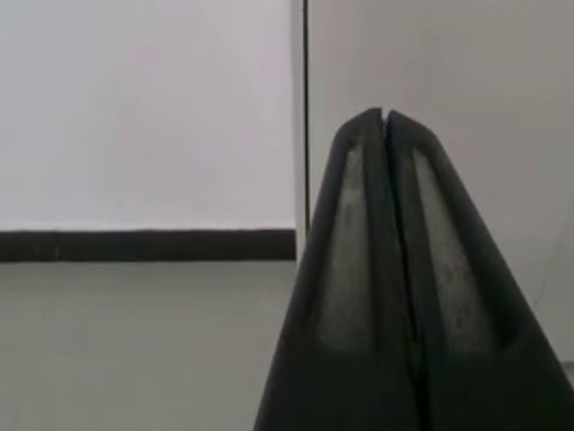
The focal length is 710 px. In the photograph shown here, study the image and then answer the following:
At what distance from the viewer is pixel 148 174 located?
1050 mm

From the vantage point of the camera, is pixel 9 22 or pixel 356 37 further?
pixel 9 22

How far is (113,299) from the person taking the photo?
114.5cm

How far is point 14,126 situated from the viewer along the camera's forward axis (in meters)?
0.984

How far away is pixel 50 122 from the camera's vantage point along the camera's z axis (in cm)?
97.6

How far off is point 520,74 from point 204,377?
690 mm

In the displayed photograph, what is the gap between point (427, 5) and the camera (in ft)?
1.626

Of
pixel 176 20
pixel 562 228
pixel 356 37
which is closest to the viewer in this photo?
pixel 356 37

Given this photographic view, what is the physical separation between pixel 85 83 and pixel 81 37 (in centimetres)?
7.1

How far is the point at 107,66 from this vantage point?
2.968 feet

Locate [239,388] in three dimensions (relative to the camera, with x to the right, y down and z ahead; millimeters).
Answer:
(-67, 246, 1045)

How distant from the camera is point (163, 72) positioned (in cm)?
91.1

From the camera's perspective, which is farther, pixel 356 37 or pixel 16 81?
pixel 16 81

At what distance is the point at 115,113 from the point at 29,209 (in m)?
0.251

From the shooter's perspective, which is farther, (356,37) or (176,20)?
(176,20)

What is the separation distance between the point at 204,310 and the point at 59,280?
24.4cm

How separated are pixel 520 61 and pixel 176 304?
0.743 meters

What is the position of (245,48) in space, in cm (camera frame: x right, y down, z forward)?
(-5.1, -20.9, 88.0)

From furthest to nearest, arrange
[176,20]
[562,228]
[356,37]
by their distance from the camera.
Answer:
[176,20] > [562,228] > [356,37]

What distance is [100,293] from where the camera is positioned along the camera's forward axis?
115.1cm

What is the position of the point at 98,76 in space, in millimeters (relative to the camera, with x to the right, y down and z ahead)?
(-241, -179, 917)

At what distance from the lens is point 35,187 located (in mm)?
1072

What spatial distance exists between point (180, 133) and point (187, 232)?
0.667ft
